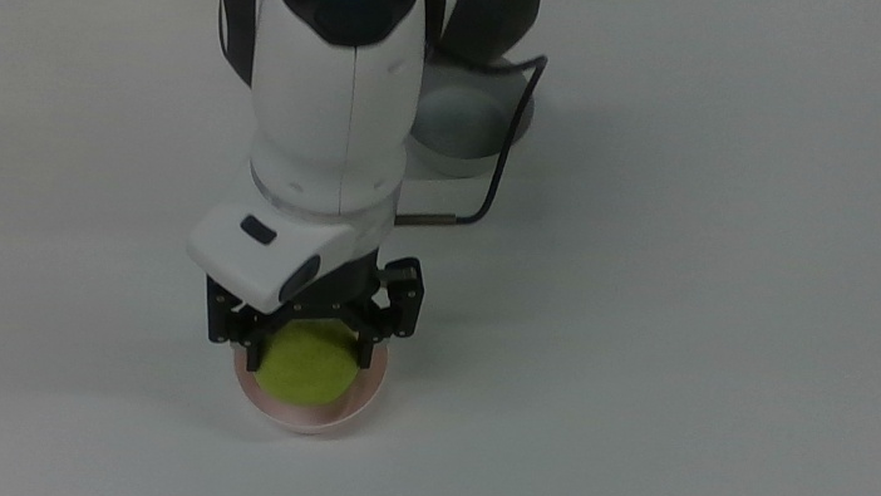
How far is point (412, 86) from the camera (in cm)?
55.0
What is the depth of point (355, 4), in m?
0.513
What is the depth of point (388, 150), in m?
0.576
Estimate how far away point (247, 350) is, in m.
0.785
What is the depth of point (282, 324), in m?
0.741
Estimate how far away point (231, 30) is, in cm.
59.0
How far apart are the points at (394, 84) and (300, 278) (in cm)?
13.0
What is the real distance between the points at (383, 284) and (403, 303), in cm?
2.0
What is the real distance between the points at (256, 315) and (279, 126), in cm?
21.8
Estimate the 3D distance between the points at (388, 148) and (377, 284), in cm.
16.8
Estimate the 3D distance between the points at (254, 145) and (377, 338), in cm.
20.8
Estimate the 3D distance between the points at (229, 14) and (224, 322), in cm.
22.5
